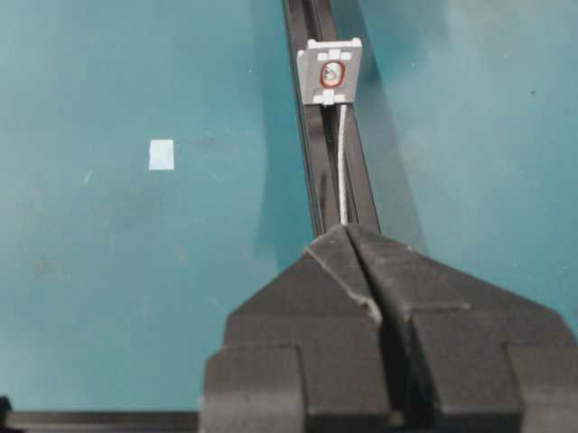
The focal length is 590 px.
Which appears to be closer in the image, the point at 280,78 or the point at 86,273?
the point at 86,273

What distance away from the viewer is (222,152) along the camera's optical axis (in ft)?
0.86

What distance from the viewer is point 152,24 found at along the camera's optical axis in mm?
313

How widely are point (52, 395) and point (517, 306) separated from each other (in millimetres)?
163

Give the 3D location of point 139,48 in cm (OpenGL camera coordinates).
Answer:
(-7.5, 9.1, -30.1)

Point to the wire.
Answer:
(341, 162)

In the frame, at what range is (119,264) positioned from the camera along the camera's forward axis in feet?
0.74

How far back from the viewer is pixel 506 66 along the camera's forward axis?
303mm

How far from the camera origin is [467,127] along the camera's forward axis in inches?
10.85

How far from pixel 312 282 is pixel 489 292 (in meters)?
0.03

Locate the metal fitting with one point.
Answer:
(330, 71)

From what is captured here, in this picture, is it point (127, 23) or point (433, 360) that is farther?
point (127, 23)

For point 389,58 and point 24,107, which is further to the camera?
point 389,58

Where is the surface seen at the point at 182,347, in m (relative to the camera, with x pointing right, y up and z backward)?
(-0.036, -0.043, -0.208)

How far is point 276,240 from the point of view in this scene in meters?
0.23

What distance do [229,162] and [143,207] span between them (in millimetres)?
43

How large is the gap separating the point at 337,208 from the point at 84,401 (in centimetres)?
10.6

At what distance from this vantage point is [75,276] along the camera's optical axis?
0.731 feet

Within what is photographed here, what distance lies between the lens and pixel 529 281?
0.23m
